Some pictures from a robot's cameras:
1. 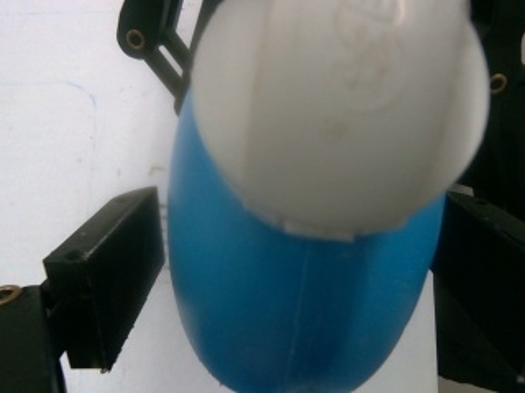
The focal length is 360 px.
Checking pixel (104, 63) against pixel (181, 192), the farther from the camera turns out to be pixel (104, 63).
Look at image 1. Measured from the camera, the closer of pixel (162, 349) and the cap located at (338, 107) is the cap located at (338, 107).
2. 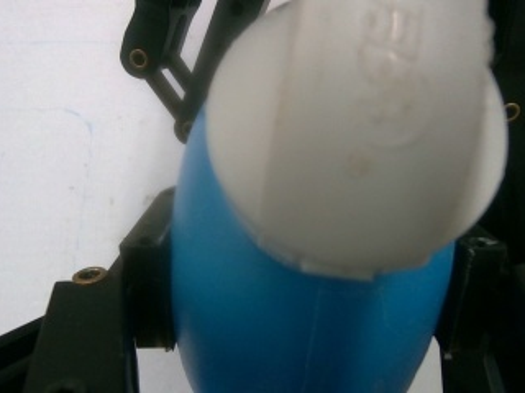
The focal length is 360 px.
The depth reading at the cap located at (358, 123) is 5.7cm.
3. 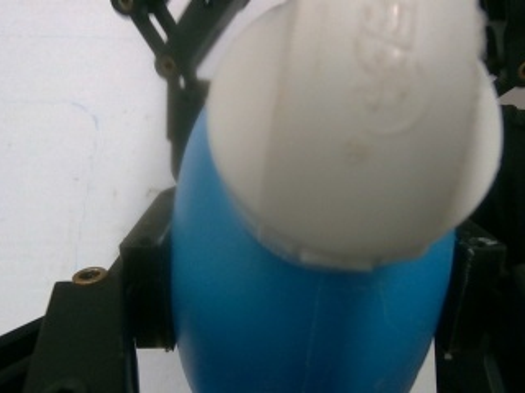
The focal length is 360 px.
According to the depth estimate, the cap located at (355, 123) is 5.7cm from the camera.
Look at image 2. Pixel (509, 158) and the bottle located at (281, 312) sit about 46.6cm from each other.
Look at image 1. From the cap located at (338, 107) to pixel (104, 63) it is 33.8cm.
